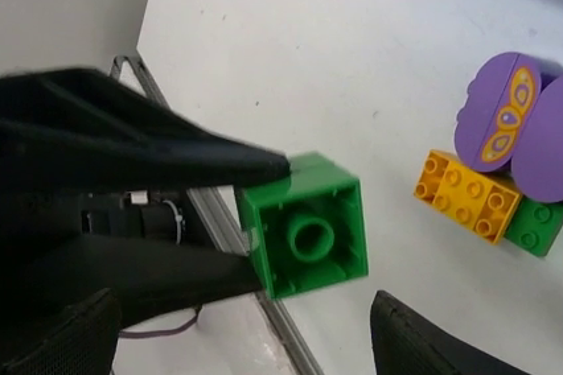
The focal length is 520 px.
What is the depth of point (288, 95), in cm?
46.9
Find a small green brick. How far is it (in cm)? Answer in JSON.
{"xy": [537, 222], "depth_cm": 28.1}
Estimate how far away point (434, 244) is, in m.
0.349
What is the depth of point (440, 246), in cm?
34.5
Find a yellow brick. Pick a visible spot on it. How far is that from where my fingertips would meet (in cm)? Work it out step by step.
Where the fingertips would meet: pixel (244, 300), depth ~ 14.9 cm
Yellow brick: pixel (481, 202), depth ~ 28.8 cm
Ahead = object depth - fingertip depth = 28.8 - 14.9 = 13.9 cm
Right of the fingertips ~ 12.7 cm
Down from the fingertips ~ -3.9 cm
Distance = sqrt(ahead**2 + right**2 + down**2) = sqrt(13.9**2 + 12.7**2 + (-3.9)**2) = 19.2 cm
